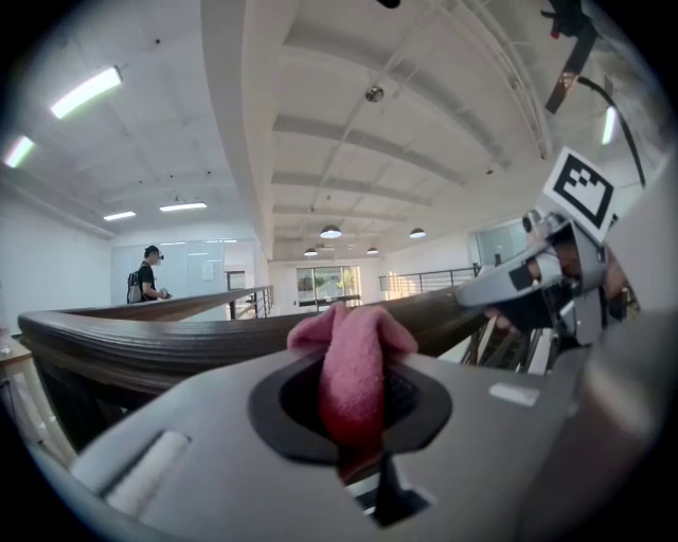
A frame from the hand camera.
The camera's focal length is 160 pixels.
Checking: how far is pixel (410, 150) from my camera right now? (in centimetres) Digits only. 306
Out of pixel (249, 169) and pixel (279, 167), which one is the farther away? pixel (279, 167)
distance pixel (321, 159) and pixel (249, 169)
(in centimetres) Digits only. 252
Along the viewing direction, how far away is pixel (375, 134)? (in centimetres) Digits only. 265
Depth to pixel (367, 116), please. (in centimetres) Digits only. 223
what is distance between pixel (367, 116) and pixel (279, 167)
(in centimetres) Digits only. 224
